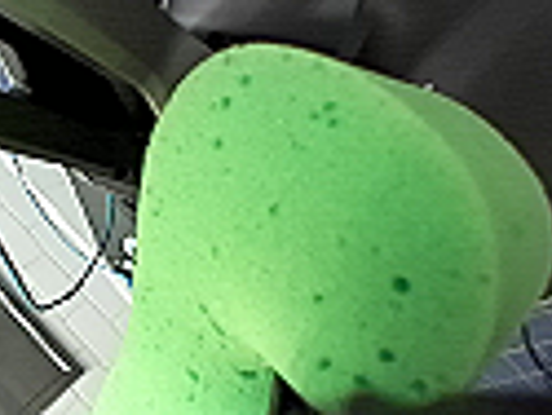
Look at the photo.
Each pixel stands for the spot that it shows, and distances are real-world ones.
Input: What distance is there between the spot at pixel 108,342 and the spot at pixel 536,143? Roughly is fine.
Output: Around 0.96 metres, point to point.
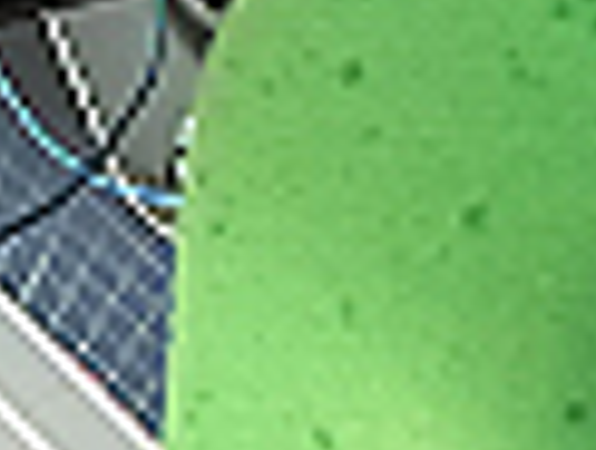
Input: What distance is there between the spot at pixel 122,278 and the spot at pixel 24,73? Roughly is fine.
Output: Around 0.54 metres, point to point.
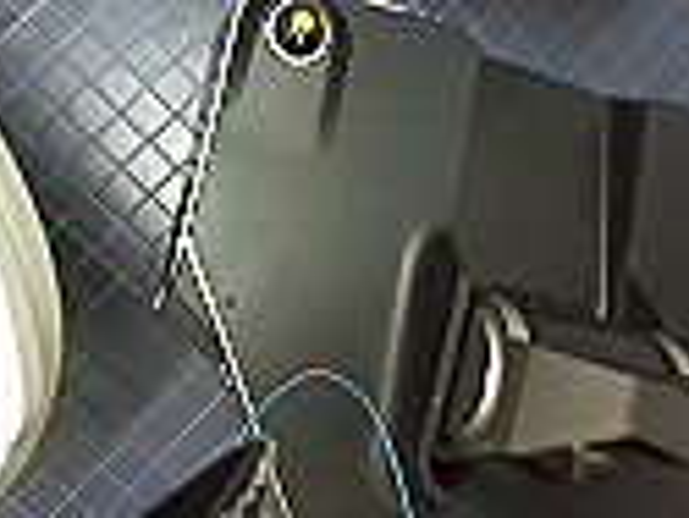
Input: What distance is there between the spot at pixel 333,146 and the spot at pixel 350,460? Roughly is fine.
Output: Around 0.27 metres, point to point.
